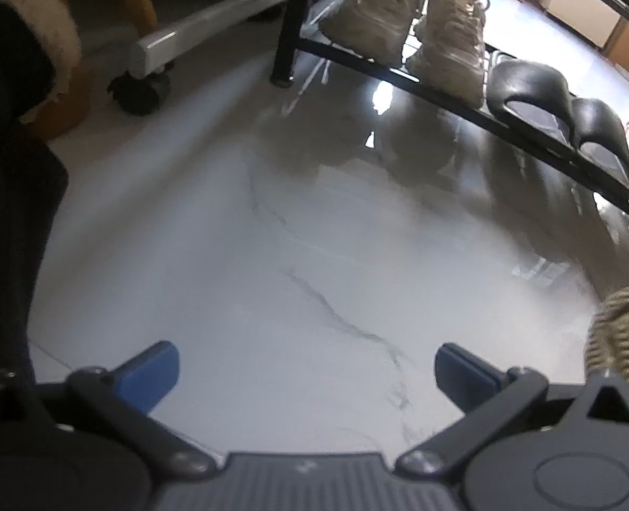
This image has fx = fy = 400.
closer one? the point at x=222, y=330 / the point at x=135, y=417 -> The point at x=135, y=417
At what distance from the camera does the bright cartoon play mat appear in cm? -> Not found
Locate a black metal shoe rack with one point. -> x=440, y=97
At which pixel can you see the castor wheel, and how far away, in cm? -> x=141, y=88, 30.7 centimeters
